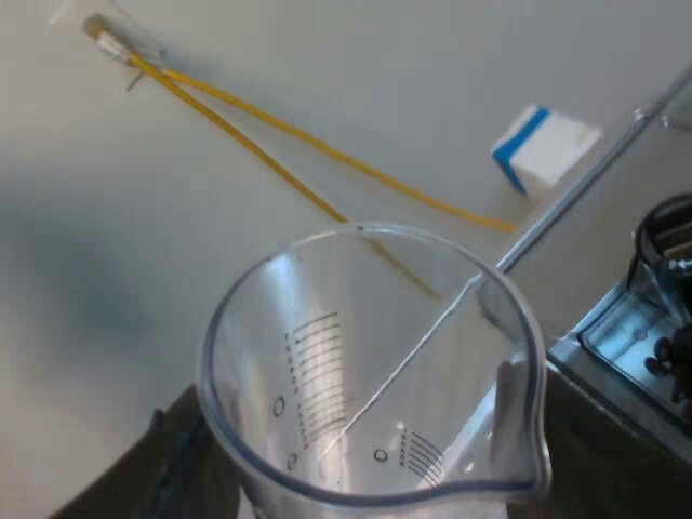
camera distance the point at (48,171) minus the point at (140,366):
-7.2 inches.
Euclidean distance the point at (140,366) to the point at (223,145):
15.5 inches.
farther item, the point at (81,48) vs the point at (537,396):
The point at (81,48).
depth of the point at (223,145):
38.2 inches.
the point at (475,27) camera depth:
39.5 inches.
